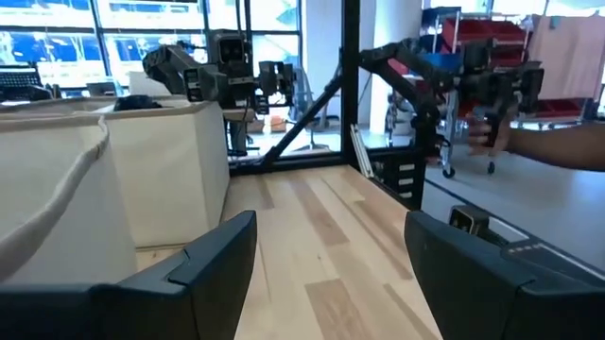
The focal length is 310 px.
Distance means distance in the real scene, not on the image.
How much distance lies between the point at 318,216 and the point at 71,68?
3.87m

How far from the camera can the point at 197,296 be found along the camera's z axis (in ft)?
0.20

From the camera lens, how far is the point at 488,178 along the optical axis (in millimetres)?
2485

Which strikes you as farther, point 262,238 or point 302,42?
point 302,42

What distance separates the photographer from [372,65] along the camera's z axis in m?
0.81

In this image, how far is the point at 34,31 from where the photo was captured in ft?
10.00

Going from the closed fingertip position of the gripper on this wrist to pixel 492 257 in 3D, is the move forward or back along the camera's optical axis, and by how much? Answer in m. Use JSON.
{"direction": "back", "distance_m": 0.040}

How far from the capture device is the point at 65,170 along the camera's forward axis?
0.29m

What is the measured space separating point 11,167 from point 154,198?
0.15 m

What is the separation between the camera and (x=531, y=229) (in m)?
1.79

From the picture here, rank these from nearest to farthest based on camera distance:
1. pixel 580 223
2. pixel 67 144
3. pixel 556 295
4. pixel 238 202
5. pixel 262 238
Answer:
pixel 556 295 → pixel 67 144 → pixel 262 238 → pixel 238 202 → pixel 580 223

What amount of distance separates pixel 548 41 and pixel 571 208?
2018 millimetres

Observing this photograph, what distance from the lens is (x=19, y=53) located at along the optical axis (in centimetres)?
307.2

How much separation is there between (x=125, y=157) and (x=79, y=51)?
146.33 inches

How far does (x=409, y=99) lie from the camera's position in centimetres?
84.3

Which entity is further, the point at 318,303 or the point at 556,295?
the point at 318,303

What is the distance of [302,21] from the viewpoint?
3.38 metres

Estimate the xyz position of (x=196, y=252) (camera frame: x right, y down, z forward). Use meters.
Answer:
(-0.026, 0.019, 0.072)

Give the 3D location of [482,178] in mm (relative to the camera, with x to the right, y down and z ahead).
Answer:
(1465, 37, 2510)

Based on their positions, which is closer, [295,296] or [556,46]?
[295,296]

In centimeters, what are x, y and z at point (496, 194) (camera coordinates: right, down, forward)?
(141.9, 15.3, 225.0)

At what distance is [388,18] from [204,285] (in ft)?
11.71

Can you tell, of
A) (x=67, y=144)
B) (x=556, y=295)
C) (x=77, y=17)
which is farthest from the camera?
(x=77, y=17)

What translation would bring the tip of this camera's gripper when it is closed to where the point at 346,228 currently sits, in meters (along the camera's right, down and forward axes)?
(0.049, 0.059, 0.326)

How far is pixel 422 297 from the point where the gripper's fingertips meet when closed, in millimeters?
247

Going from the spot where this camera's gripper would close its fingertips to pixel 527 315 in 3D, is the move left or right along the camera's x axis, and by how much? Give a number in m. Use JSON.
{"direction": "right", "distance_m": 0.031}

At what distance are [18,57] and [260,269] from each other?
4.15m
